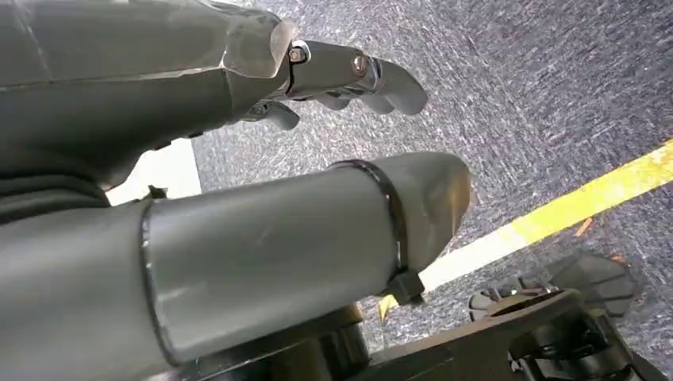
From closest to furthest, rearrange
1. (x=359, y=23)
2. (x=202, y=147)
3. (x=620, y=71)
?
(x=620, y=71), (x=359, y=23), (x=202, y=147)

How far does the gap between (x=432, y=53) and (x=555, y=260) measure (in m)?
0.456

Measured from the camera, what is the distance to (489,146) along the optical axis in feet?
2.038

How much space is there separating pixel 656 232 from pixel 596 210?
0.070 metres

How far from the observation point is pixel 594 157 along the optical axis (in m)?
0.512

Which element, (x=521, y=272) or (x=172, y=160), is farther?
(x=172, y=160)

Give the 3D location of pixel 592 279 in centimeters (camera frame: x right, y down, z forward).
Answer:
(37.0, 12.6, 49.1)

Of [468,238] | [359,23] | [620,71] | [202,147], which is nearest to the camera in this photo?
[620,71]

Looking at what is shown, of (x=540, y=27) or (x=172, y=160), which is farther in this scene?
(x=172, y=160)

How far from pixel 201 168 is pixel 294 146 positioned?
59.4 centimetres

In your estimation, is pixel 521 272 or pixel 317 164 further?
pixel 317 164

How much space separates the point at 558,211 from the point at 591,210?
4.3 centimetres

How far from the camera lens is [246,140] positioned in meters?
1.191

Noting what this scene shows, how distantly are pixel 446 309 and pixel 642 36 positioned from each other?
1.732 ft

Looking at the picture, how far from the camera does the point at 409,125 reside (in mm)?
742

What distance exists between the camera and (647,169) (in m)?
0.470

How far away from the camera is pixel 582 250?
51.4cm

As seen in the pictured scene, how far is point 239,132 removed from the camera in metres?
1.228

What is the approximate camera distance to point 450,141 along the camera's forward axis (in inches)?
26.61

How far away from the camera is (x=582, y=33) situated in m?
0.532

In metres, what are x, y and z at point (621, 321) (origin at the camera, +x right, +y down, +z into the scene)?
(0.399, 0.180, 0.476)

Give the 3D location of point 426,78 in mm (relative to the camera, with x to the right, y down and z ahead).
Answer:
(191, -238, 719)

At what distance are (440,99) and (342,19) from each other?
392 mm
